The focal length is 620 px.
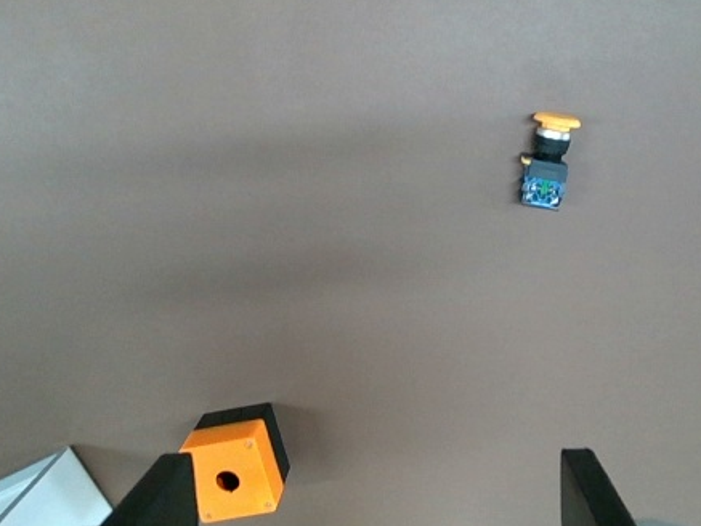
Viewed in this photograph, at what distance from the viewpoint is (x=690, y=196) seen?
517 mm

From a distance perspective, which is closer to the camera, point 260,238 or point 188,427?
point 260,238

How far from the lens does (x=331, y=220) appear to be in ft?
1.852

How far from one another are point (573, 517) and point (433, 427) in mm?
483

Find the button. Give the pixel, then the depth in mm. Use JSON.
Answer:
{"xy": [547, 164], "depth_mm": 499}

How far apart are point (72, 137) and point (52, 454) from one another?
32.1 centimetres

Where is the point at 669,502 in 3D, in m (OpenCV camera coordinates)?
(0.324, 0.245, 0.607)

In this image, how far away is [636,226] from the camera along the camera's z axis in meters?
0.531

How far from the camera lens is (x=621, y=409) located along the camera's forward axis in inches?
22.97

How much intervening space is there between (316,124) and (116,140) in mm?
179

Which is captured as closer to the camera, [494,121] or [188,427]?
[494,121]

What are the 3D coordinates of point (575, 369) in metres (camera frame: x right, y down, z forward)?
(0.214, 0.102, 0.577)

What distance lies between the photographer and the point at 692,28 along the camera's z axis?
0.477m

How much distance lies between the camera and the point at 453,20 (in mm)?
501

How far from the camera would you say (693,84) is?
49.0 cm

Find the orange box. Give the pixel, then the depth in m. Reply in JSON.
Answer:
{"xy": [236, 462], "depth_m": 0.575}

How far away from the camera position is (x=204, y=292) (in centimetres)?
60.0

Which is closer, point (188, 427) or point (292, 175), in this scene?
point (292, 175)

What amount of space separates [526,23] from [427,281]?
241 millimetres
